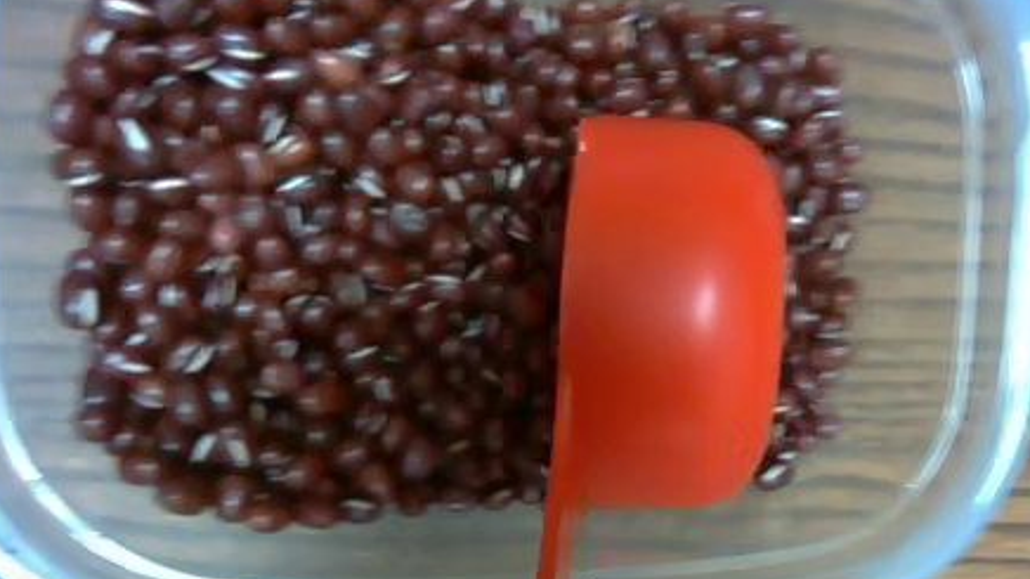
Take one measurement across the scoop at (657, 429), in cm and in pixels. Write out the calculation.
Physical size ≈ 3.1 cm
Opposite edges: (556, 421), (768, 439)
Apparent size = √((768 - 556)² + (439 - 421)²) = 213 px
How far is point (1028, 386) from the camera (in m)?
0.211
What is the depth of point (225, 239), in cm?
12.2
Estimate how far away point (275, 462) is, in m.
0.130
